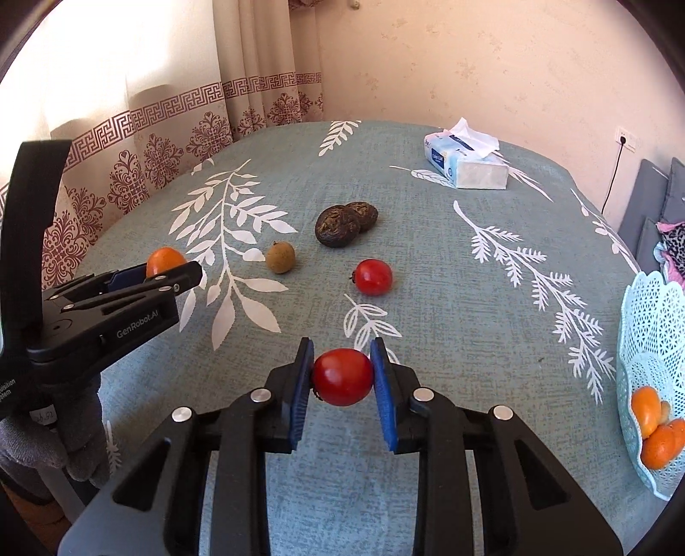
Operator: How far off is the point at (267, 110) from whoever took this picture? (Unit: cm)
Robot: 72.7 centimeters
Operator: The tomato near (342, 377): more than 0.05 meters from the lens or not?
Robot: Yes
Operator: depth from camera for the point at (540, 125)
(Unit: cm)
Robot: 74.4 centimeters
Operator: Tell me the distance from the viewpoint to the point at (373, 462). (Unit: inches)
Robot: 4.6 inches
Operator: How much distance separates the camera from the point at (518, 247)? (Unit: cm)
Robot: 23.4 centimeters
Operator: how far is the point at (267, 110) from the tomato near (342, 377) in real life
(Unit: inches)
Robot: 35.6 inches
